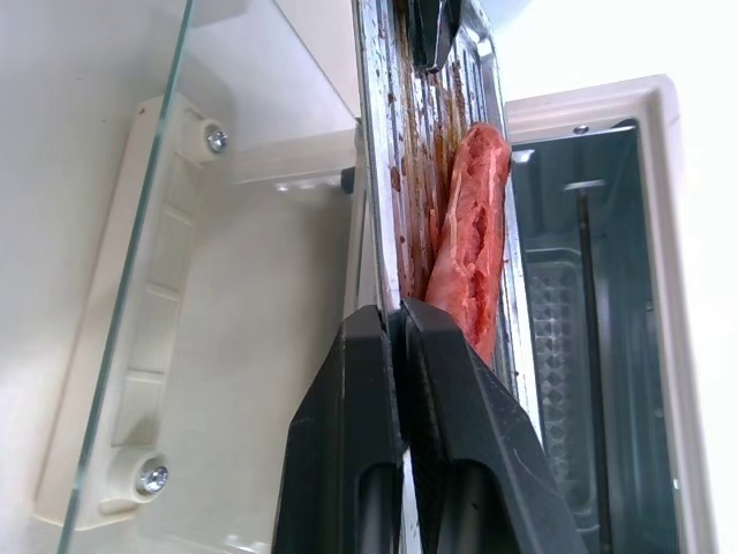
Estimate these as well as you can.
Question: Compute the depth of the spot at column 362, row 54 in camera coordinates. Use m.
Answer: The depth of the spot at column 362, row 54 is 0.106 m.

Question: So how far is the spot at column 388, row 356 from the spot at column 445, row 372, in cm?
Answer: Measured in 3D, the distance from the spot at column 388, row 356 to the spot at column 445, row 372 is 1.0 cm.

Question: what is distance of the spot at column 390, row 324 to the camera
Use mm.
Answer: The spot at column 390, row 324 appears at a camera distance of 88 mm.

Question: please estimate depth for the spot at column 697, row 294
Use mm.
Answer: The spot at column 697, row 294 appears at a camera distance of 204 mm.

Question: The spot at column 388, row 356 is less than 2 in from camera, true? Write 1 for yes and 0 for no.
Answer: 0

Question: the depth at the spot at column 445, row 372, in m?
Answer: The range from the camera to the spot at column 445, row 372 is 0.068 m.

